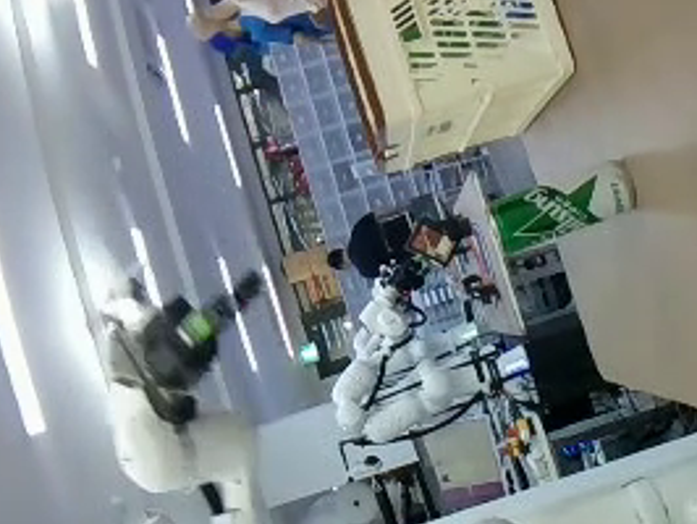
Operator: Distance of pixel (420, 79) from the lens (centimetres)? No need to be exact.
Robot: 86 cm.
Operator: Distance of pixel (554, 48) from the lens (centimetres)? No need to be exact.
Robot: 86 cm.
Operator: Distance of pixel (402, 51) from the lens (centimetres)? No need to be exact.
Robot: 87 cm.
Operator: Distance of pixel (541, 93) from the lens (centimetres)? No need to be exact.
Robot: 90 cm.
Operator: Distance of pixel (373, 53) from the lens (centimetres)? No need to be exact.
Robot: 87 cm.
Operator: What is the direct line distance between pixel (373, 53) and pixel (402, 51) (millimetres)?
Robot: 26 mm.
